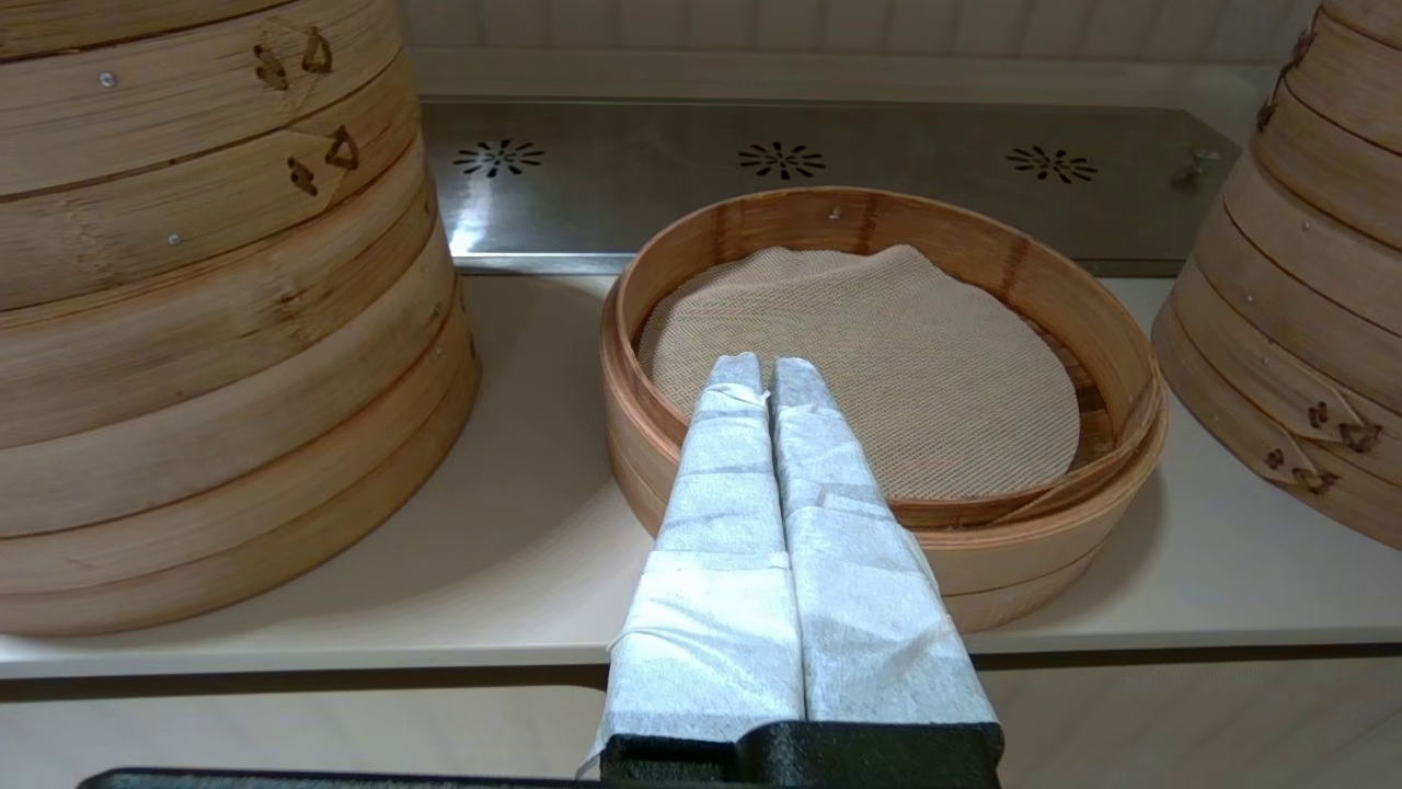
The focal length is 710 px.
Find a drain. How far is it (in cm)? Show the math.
Position in the image: (494, 157)
Edge pixels: (454, 163), (543, 154)
Apparent size = sqrt((543 - 454)**2 + (163 - 154)**2) = 89 px
True size ~ 7.4 cm
Depth = focal length * true size / apparent size = 710 * 7.4 / 89 = 59.0 cm
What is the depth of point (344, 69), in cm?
25.7
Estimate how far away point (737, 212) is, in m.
0.44
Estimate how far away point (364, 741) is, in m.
0.34
